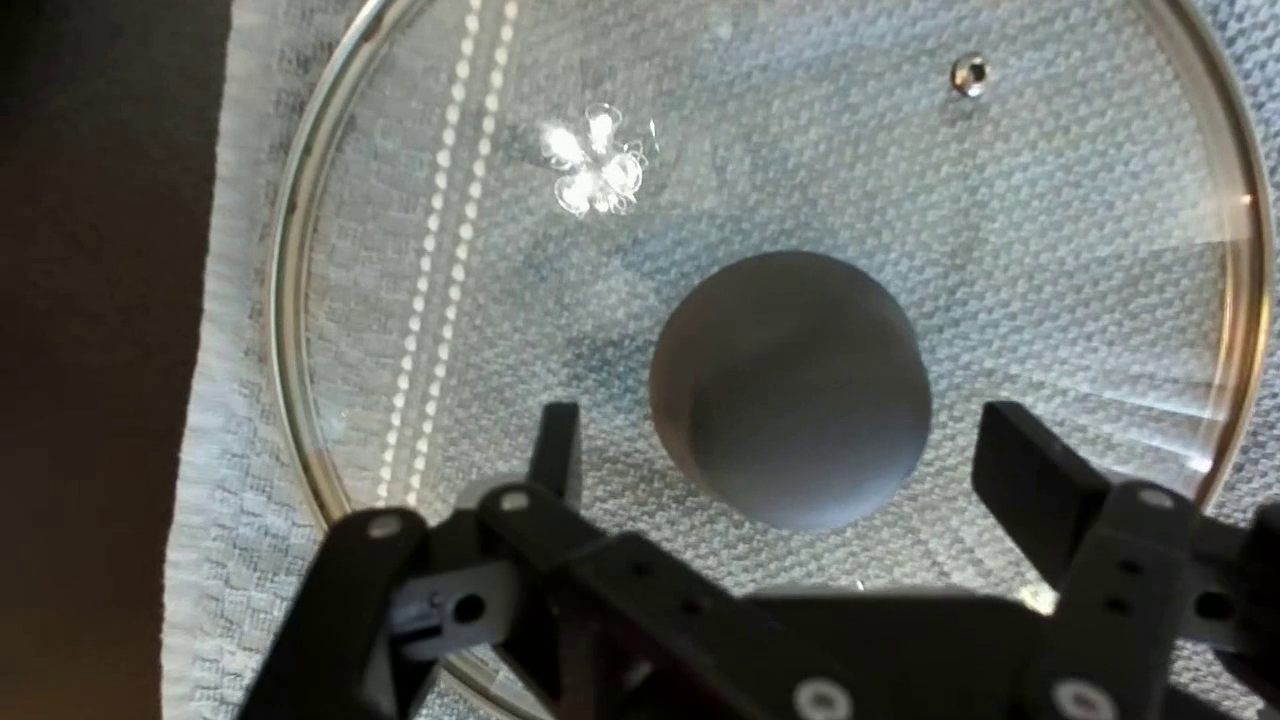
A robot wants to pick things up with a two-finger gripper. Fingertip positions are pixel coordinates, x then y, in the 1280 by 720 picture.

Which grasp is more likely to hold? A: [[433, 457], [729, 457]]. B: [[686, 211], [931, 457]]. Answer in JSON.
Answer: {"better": "B", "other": "finger_hits_object"}

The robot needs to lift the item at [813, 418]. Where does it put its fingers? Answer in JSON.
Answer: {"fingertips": [[633, 464], [919, 273]]}

